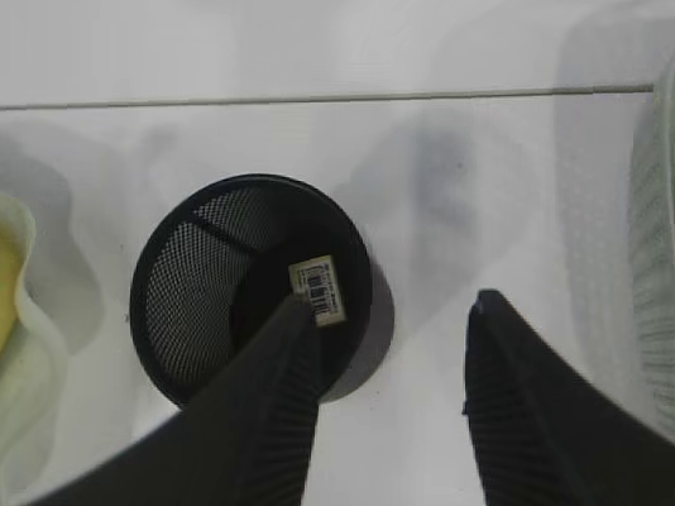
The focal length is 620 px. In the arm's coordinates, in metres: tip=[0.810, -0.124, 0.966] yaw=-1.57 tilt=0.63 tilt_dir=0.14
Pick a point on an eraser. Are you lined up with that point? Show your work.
Eraser: pixel (317, 286)
Spot straight below the gripper: (417, 306)
Error right in the picture ≈ -0.047 m
Error up in the picture ≈ 0.010 m
Picture right, in the arm's axes = (cos(yaw), sin(yaw)) = (cos(-1.57), sin(-1.57)) = (0.001, -1.000)
Picture up, in the arm's axes = (-sin(yaw), cos(yaw)) = (1.000, 0.001)
Move = error right × picture right + error up × picture up = -0.047 × (0.001, -1.000) + 0.010 × (1.000, 0.001) = (0.010, 0.047) m
Goal = tip + move = (0.810, -0.124) + (0.010, 0.047) = (0.820, -0.077) m
Length of the move = √(0.010² + 0.047²) = 0.048 m
Lined up (within 0.02 m)? 0.048 ≥ 0.02, so no
